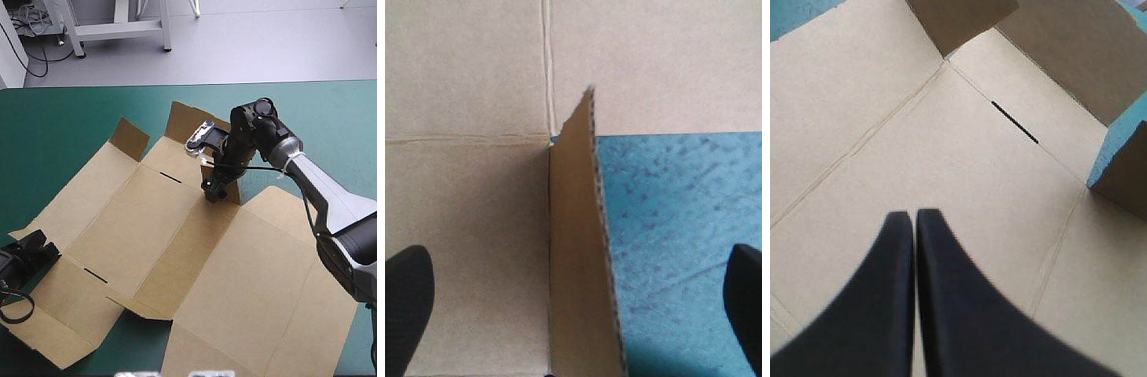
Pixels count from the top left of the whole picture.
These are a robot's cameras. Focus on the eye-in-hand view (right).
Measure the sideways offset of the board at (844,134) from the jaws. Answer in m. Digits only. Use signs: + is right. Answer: -0.049
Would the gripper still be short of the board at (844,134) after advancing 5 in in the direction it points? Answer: yes
